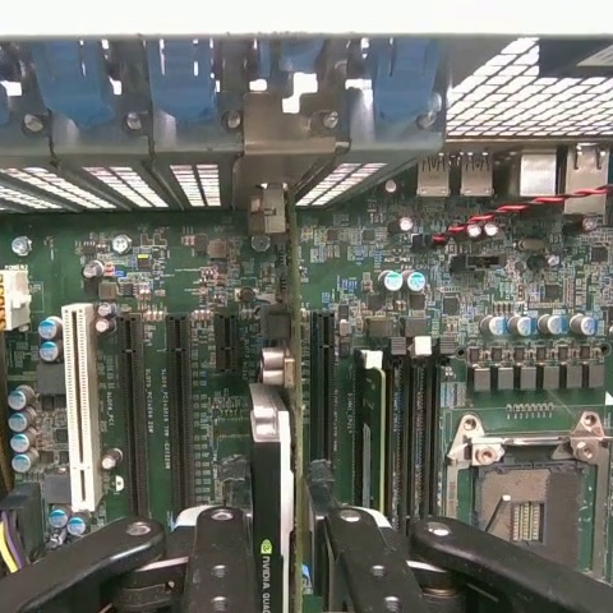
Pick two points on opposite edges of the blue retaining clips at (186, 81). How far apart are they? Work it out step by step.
Real size ≈ 1.1 cm
Endpoints: (151, 84), (213, 79)
Apparent size = √((213 - 151)² + (84 - 79)²) = 62 px
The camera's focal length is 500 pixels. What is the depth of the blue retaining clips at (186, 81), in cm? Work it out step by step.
Depth = focal length · real size / apparent size = 500 · 1.1 / 62 = 8.9 cm
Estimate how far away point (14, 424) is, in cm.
20.9
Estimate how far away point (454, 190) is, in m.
0.204
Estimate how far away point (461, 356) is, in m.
0.222
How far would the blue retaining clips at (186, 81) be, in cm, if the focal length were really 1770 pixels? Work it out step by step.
Depth = focal length · real size / apparent size = 1770 · 1.1 / 62 = 31.4 cm
